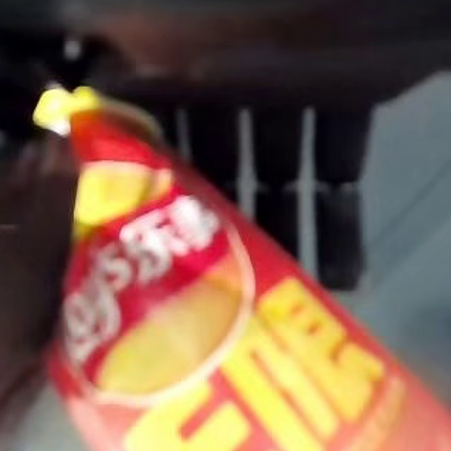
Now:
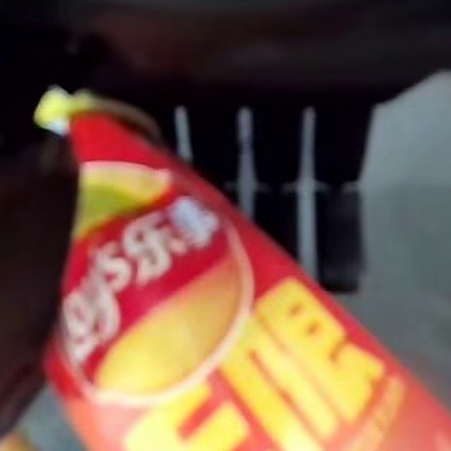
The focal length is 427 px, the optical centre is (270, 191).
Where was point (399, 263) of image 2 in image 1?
out of view
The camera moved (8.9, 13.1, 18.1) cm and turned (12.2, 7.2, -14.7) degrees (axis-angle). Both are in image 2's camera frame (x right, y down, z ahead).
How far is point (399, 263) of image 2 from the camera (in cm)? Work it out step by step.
In image 1: out of view, so can't triangulate
Depth ≈ 22.8 cm
